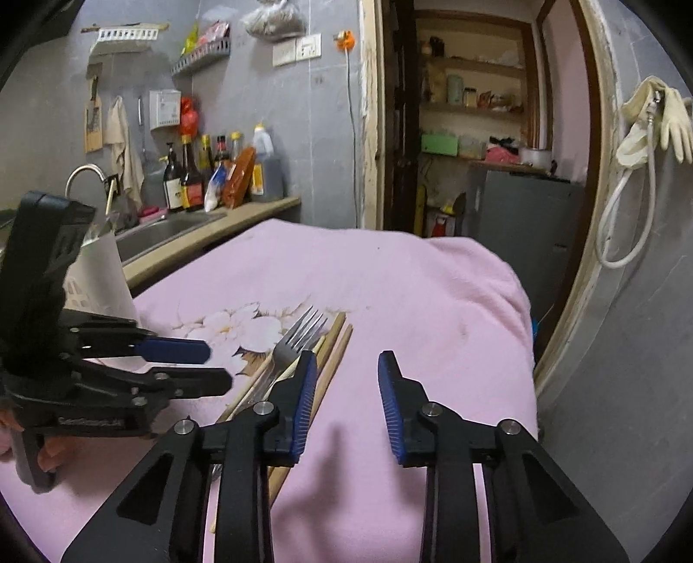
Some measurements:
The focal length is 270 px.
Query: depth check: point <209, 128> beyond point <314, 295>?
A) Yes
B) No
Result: A
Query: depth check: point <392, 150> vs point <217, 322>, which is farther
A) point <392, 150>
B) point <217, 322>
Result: A
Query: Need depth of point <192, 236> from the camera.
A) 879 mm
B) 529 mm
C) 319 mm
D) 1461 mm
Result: B
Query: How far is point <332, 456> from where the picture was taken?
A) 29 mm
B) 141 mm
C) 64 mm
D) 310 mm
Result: B
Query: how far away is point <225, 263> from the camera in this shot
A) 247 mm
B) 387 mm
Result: B
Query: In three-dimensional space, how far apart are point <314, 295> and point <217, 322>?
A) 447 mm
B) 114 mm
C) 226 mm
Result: B
